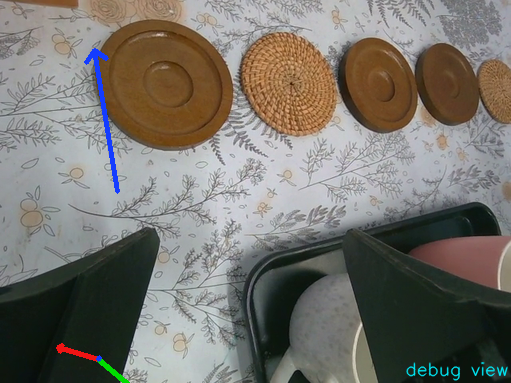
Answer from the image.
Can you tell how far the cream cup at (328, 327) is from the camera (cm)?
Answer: 21.5cm
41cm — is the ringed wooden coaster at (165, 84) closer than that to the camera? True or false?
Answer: true
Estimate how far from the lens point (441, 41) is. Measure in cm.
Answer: 42.1cm
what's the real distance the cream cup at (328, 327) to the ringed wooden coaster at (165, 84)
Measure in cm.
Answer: 22.6cm
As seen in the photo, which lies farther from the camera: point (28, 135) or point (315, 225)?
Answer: point (315, 225)
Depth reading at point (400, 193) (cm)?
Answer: 35.2cm
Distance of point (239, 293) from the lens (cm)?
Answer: 26.3cm
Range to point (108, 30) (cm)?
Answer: 24.9cm
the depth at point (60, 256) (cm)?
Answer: 21.5cm
